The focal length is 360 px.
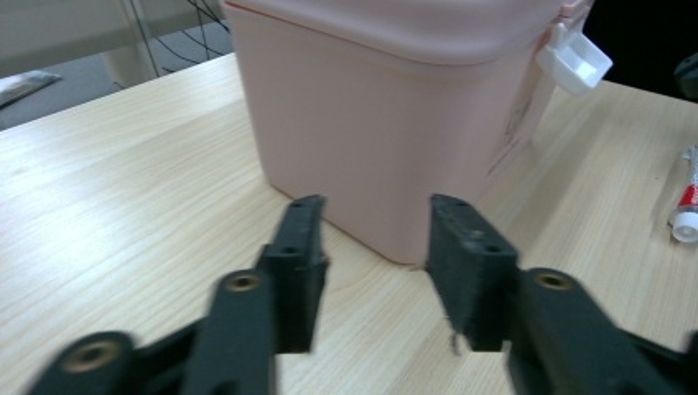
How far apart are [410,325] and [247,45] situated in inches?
6.98

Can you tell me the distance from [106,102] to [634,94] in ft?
1.88

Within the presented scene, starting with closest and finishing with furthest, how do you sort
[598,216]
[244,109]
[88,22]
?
1. [598,216]
2. [244,109]
3. [88,22]

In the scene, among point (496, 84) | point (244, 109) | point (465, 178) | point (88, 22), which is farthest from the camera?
point (88, 22)

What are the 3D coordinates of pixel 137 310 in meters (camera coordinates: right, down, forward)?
(-0.114, 0.061, 0.191)

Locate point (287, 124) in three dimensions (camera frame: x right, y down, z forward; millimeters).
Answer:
(-37, -44, 217)

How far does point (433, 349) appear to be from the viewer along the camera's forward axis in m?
0.18

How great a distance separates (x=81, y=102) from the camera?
1.54 m

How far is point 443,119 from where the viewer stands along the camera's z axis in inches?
6.09

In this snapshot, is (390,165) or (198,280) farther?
(198,280)

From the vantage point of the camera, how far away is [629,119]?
356mm

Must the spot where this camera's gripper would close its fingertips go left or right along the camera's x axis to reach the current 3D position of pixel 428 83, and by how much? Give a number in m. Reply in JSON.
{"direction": "right", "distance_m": 0.023}

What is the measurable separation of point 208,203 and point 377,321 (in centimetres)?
14.9

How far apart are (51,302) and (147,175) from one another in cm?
11.5

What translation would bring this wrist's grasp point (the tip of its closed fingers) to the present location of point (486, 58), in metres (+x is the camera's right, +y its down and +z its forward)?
(0.044, -0.062, 0.025)

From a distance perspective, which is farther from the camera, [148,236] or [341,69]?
[148,236]

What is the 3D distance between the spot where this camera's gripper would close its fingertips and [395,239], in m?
0.10

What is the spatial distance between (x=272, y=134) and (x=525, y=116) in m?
0.18

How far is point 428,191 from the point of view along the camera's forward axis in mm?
181

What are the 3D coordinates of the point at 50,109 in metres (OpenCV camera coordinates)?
(-1.251, -0.369, 1.485)

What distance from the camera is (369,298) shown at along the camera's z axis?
201 millimetres

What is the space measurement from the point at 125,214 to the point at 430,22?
0.23 meters

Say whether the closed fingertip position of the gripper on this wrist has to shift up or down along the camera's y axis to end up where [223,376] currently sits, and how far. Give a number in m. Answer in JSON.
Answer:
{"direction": "down", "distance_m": 0.017}

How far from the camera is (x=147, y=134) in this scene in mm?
325

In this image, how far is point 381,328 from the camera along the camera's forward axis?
0.19 m

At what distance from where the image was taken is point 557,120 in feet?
1.16

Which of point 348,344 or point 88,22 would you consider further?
point 88,22
